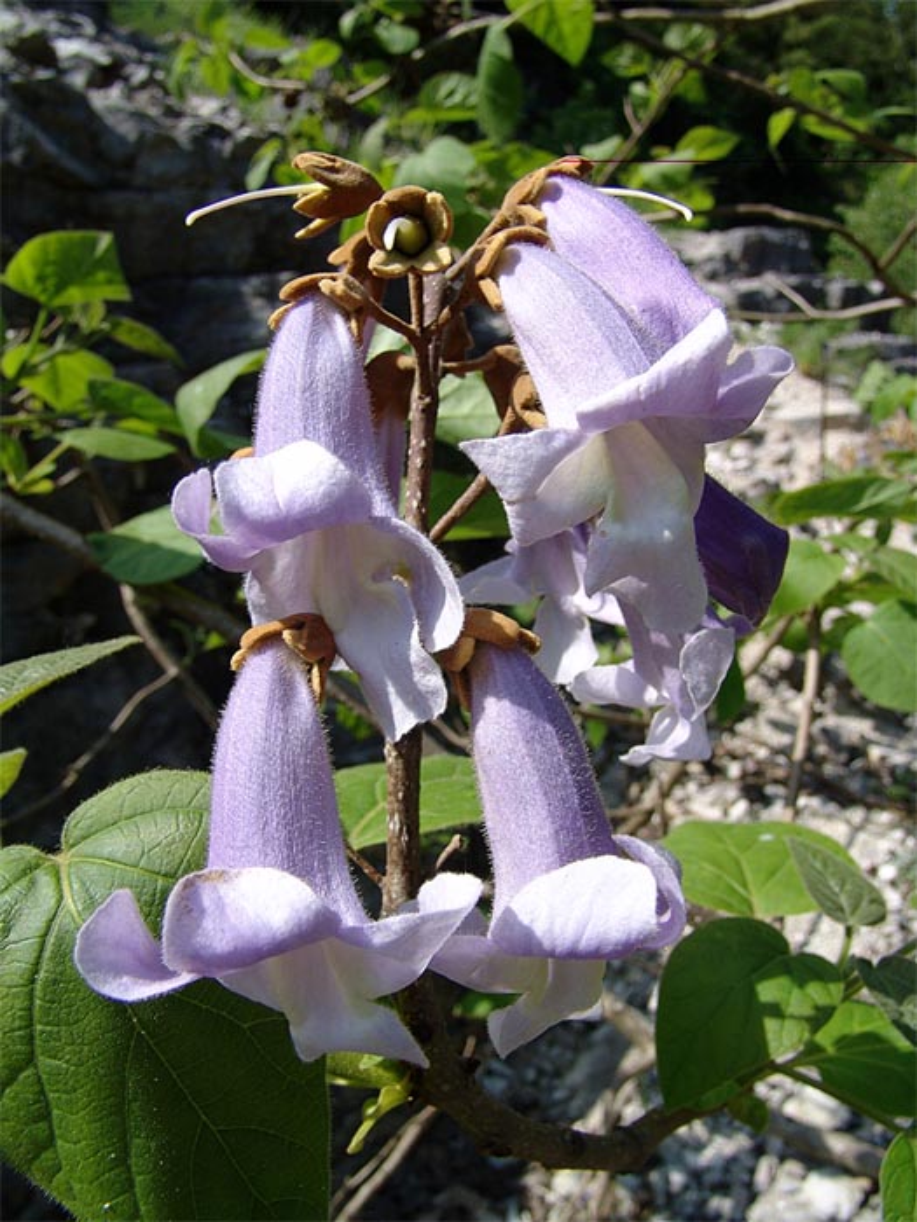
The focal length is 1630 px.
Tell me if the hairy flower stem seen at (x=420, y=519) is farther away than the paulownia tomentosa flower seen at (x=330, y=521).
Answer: yep
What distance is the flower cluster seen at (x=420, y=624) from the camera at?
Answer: about 190 mm
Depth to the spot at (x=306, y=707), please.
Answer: about 193 mm
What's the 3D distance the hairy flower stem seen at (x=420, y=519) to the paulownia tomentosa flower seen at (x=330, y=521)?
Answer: about 35 mm
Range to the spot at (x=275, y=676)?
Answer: about 194 mm
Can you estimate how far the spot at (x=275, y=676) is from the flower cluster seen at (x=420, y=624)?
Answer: about 19 mm
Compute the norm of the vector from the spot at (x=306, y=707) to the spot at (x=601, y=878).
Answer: about 42 mm
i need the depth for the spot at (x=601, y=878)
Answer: about 174 mm
